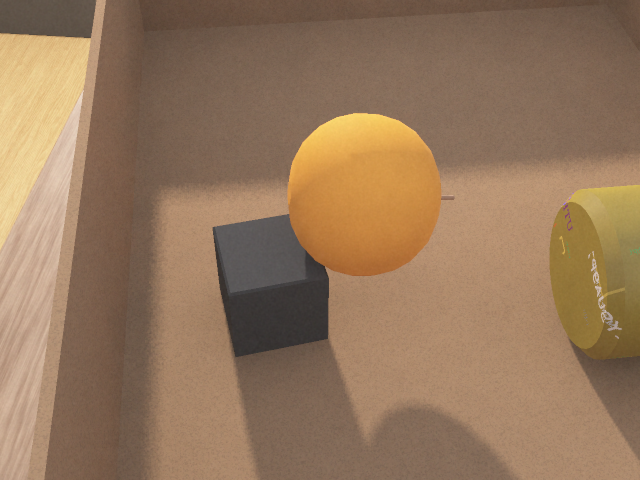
> Depth to the block at <270, 286>, please. [centimetres] Round it. Spell it out.
Forty-two centimetres
> Depth to point <567, 388>, please. [centimetres] Round it. Spell it out.
Forty-four centimetres
> Depth to point <350, 256>, please. [centimetres] Round it. Spell it out.
Forty centimetres
> Depth to point <192, 63>, please. [centimetres] Round it. Spell it out.
Sixty-five centimetres
> Depth to point <457, 243>, please. [centimetres] Round it. Spell it out.
Fifty-one centimetres
> Depth to point <6, 95>, please. [centimetres] Round it. Spell it out.
Two hundred five centimetres
> If I'm looking through this camera, how far away is point <382, 330>? [centimetres] Round it. Spell it out.
Forty-seven centimetres
> what is distance between point <6, 95> and the block at <270, 286>
[centimetres] Round it. Spell it out.
One hundred eighty-two centimetres
